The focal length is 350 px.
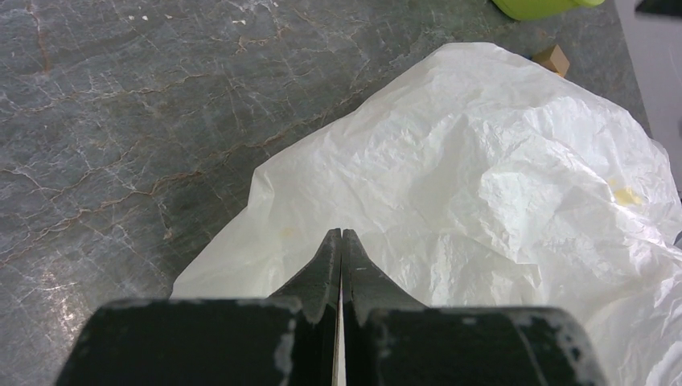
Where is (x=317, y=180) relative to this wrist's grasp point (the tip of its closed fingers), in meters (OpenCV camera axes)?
(-0.011, -0.025, 0.009)

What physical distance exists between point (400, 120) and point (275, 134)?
0.111 metres

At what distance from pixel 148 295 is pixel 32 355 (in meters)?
0.053

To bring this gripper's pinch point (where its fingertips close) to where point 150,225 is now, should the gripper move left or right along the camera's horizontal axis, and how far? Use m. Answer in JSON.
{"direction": "left", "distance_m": 0.110}

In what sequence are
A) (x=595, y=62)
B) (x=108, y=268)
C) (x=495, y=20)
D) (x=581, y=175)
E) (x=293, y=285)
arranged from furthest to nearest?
(x=595, y=62) → (x=495, y=20) → (x=108, y=268) → (x=581, y=175) → (x=293, y=285)

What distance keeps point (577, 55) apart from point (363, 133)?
1.577 ft

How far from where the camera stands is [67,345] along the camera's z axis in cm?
17.3

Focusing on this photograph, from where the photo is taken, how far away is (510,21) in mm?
406

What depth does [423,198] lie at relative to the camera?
0.542ft

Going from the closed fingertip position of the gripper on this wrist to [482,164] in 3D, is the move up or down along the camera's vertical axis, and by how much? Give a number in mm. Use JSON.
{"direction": "up", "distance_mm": 32}

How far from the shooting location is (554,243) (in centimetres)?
16.6

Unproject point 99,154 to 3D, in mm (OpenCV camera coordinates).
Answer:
(-136, -22, 189)

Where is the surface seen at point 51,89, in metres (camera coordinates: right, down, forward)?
(-0.156, -0.055, 0.182)

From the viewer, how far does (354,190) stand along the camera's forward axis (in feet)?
0.523

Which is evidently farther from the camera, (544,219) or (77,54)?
(77,54)

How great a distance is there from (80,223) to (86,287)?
0.109ft

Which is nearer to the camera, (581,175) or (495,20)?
(581,175)

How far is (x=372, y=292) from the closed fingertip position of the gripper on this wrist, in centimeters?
6.8

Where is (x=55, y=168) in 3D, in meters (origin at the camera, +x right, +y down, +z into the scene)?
(-0.151, -0.014, 0.179)

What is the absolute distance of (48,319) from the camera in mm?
170

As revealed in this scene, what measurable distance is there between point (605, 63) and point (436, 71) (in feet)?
1.718

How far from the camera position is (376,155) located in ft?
0.523

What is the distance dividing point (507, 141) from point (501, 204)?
2.9cm

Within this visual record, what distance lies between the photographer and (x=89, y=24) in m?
0.195

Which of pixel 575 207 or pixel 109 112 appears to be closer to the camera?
pixel 575 207

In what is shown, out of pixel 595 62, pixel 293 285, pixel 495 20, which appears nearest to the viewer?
pixel 293 285

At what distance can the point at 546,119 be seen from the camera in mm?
164
